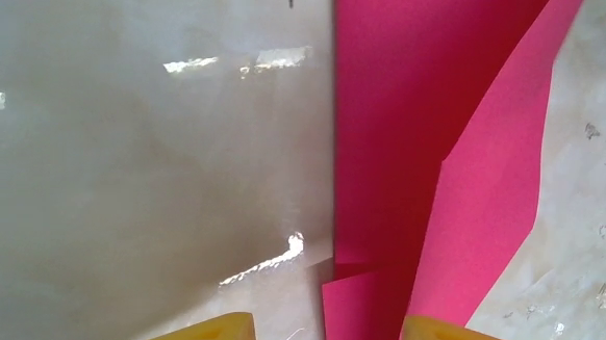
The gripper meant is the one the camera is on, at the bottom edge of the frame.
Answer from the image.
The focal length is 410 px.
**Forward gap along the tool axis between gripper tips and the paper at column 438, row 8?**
Estimated 0.056 m.

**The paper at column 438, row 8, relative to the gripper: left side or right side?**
Right, as far as I can tell.

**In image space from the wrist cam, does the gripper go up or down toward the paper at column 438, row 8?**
The gripper should go up.

